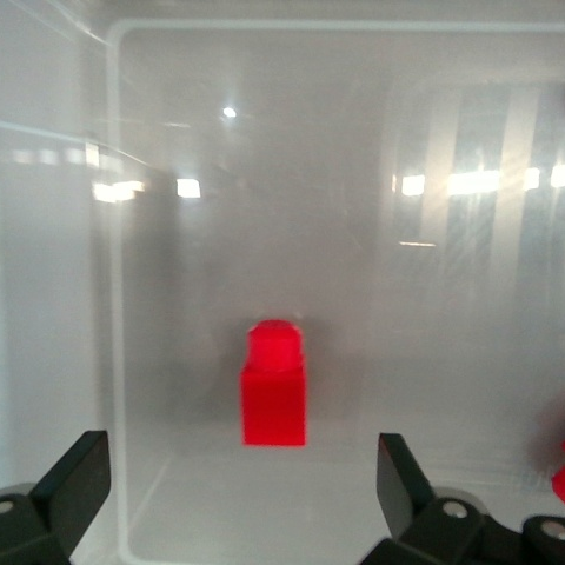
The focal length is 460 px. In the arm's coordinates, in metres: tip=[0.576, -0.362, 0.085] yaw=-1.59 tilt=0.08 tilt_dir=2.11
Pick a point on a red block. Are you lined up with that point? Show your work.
Red block: pixel (272, 379)
Where the gripper would land: (257, 405)
Gap right in the picture ≈ 0.007 m
Gap up in the picture ≈ 0.012 m
Picture right, in the arm's axes = (cos(yaw), sin(yaw)) = (cos(-1.59), sin(-1.59)) = (-0.019, -1.000)
Picture up, in the arm's axes = (-sin(yaw), cos(yaw)) = (1.000, -0.019)
Move = gap right × picture right + gap up × picture up = 0.007 × (-0.019, -1.000) + 0.012 × (1.000, -0.019) = (0.012, -0.007) m
New position = tip + move = (0.576, -0.362) + (0.012, -0.007) = (0.588, -0.369) m
Length of the move = √(0.012² + (-0.007)²) = 0.014 m
Lined up (within 0.02 m)? 0.014 < 0.02, so yes
